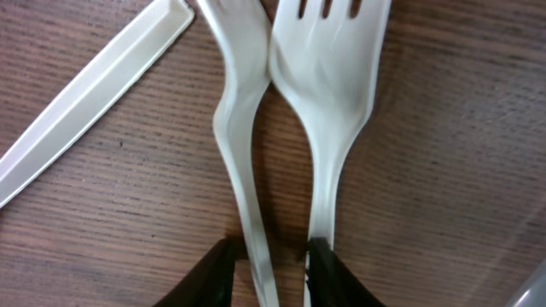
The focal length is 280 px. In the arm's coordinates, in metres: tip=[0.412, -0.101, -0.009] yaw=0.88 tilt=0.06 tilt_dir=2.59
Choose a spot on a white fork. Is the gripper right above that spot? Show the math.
White fork: at (325, 49)
Spot straight below the gripper: (270, 249)
Offset right in the image: about 0.014 m
Offset up in the image: about 0.065 m
Image right, in the arm's axes = (cos(yaw), sin(yaw)) = (cos(0.88), sin(0.88)) = (0.637, 0.771)
Image up, in the arm's axes = (-sin(yaw), cos(yaw)) = (-0.771, 0.637)
Move = offset right * image right + offset up * image up = 0.014 * (0.637, 0.771) + 0.065 * (-0.771, 0.637) = (-0.041, 0.052) m
Target = tip + move = (0.412, -0.101) + (-0.041, 0.052) = (0.371, -0.049) m
Distance to move = sqrt((-0.041)^2 + 0.052^2) = 0.066 m
Lined up (within 0.02 m)? 0.066 >= 0.02, so no
